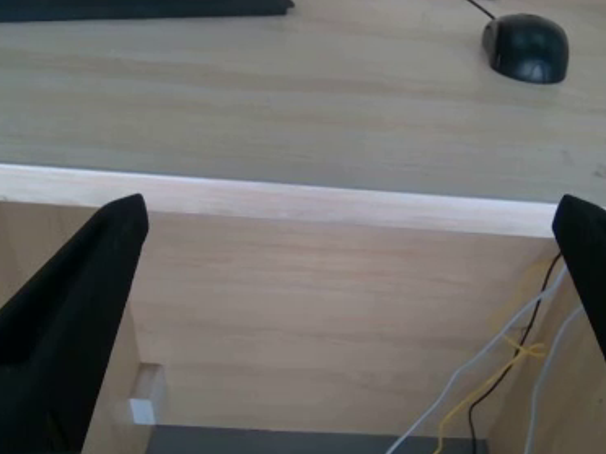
what is distance of point 456,249 to the camera
Report lengths in cm. A rough figure will do. Say it as you would aloud. Eighty-one centimetres.
between point 557,419 and point 69,150 which is further from camera Point 557,419.
Find the distance between point 439,111 and the camera. Report lengths in cm. A rough figure will do. Say it as you would aloud. Twenty-seven centimetres.
How far from the camera would you say point 310,139 is? Report lengths in cm. A rough figure will do. Say it as you would aloud. Twenty-four centimetres.
In the actual world, point 439,111 is how far from point 69,150? Report lengths in cm. A rough figure will do. Say it as you would aloud. Eighteen centimetres.
